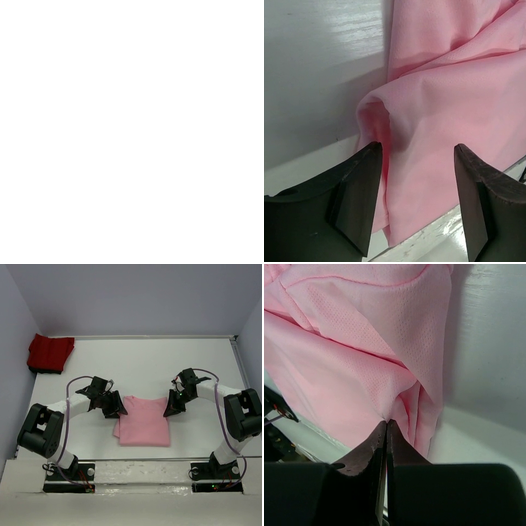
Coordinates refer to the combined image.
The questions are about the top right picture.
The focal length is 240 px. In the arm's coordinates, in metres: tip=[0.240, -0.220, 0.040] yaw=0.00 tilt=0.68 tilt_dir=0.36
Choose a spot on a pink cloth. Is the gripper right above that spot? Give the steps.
Pink cloth: pixel (433, 122)
Spot straight below the gripper: (414, 140)
Gap right in the image ~ 0.018 m
Gap up in the image ~ 0.003 m
Image right, in the arm's axes = (cos(yaw), sin(yaw)) = (cos(0.00), sin(0.00)) = (1.000, 0.000)
Image up, in the arm's axes = (-sin(yaw), cos(yaw)) = (0.000, 1.000)
Move = gap right * image right + gap up * image up = 0.018 * (1.000, 0.000) + 0.003 * (0.000, 1.000) = (0.018, 0.003) m
Target = tip + move = (0.240, -0.220) + (0.018, 0.003) = (0.258, -0.217) m
Distance to move = sqrt(0.018**2 + 0.003**2) = 0.018 m
Lined up (within 0.02 m)? 0.018 < 0.02, so yes
